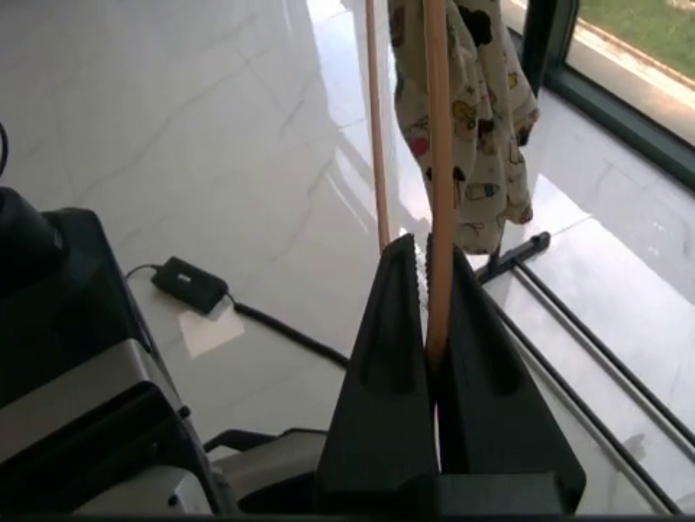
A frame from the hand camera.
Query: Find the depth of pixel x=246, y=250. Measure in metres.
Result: 1.180 m
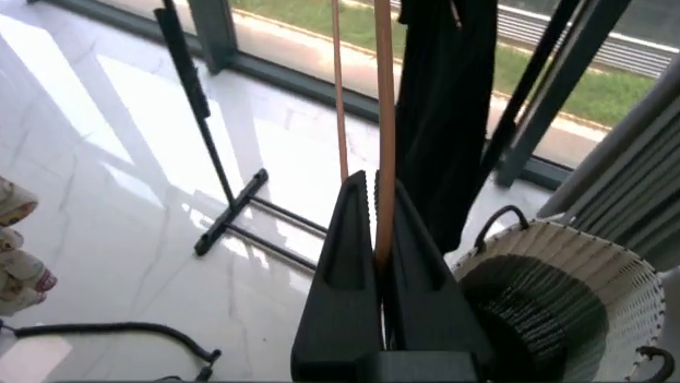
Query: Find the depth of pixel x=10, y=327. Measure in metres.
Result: 0.867 m
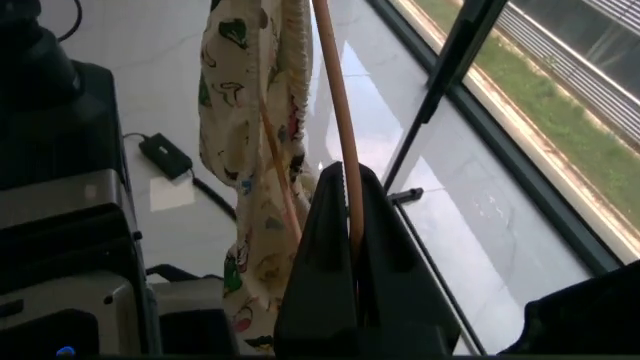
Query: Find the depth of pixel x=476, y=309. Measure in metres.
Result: 0.797 m
